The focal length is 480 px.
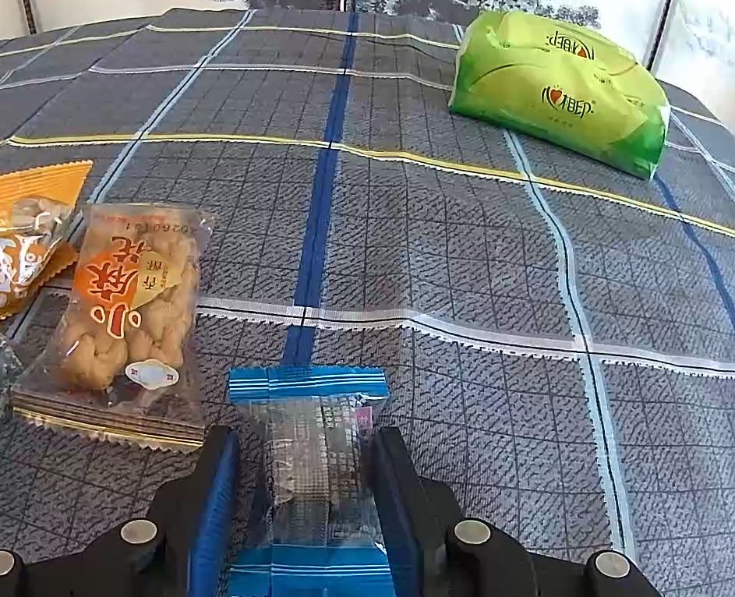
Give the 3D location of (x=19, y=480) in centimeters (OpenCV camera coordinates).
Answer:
(-10.0, 5.3, 10.5)

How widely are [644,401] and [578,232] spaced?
0.294 feet

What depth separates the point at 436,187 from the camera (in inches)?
8.57

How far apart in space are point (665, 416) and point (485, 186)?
13.3 centimetres

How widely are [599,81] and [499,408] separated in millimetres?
213

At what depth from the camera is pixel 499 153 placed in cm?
25.0

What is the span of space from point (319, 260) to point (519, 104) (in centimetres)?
16.3

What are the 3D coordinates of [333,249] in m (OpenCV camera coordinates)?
(-0.013, -0.019, 0.183)

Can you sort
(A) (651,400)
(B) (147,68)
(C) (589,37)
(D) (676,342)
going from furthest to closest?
(B) (147,68), (C) (589,37), (D) (676,342), (A) (651,400)

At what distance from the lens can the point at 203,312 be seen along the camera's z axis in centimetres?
15.5

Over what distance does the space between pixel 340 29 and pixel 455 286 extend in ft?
1.04

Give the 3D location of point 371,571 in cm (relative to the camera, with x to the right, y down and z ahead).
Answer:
(0.3, 6.3, 9.8)

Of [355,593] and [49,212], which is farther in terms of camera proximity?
[49,212]

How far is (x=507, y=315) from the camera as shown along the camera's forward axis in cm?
17.0

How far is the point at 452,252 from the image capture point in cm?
18.8

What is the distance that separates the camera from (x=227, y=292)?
162 millimetres

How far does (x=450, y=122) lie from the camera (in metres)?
0.27

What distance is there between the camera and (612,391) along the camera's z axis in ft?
0.50

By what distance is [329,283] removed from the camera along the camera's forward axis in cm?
17.1

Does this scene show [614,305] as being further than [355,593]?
Yes

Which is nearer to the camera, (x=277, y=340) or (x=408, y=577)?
(x=408, y=577)

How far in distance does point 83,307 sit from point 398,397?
96mm

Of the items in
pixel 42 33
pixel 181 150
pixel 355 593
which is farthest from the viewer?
pixel 42 33
